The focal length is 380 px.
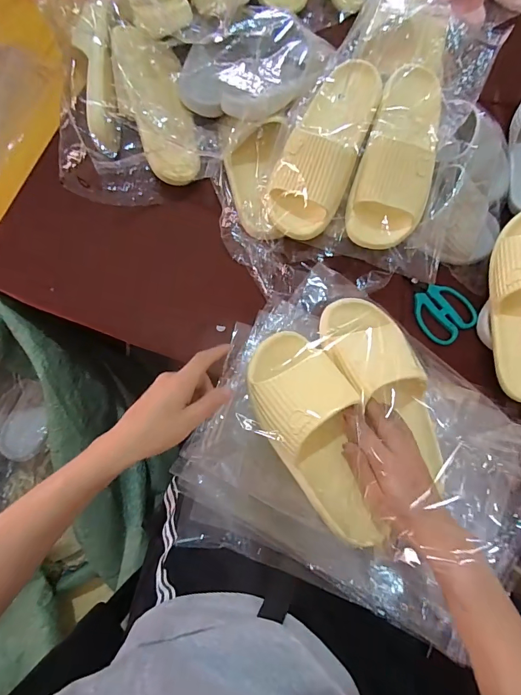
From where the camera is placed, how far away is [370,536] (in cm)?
40.7

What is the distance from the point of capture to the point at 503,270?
51.5 centimetres

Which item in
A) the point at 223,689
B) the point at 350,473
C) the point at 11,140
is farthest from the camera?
the point at 11,140

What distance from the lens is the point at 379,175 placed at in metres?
0.501

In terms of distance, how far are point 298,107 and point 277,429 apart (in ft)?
1.515

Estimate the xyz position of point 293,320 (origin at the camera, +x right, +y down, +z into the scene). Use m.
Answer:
(0.047, -0.039, 0.545)

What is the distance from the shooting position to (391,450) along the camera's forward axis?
39.3cm

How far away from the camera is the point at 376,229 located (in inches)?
20.28

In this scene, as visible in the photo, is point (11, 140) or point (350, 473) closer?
point (350, 473)

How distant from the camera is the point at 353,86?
0.532 meters

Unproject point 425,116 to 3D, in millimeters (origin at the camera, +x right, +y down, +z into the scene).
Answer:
(231, -323, 535)

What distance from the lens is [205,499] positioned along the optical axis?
43.0 centimetres

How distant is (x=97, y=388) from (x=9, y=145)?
0.453 m

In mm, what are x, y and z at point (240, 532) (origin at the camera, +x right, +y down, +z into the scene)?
(-22, 206, 431)

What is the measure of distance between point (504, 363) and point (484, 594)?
1.005 feet

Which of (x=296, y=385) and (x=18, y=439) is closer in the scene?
(x=296, y=385)

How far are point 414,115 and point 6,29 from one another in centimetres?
87.0

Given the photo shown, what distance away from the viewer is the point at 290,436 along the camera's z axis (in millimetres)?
395

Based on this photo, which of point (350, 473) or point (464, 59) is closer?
point (350, 473)

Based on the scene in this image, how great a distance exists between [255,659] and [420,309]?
47.1 cm

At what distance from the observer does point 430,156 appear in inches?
19.42

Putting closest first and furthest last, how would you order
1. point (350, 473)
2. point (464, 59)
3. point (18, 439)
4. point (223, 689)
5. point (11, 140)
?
point (223, 689) < point (350, 473) < point (464, 59) < point (11, 140) < point (18, 439)

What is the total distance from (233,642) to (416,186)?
55.2 cm
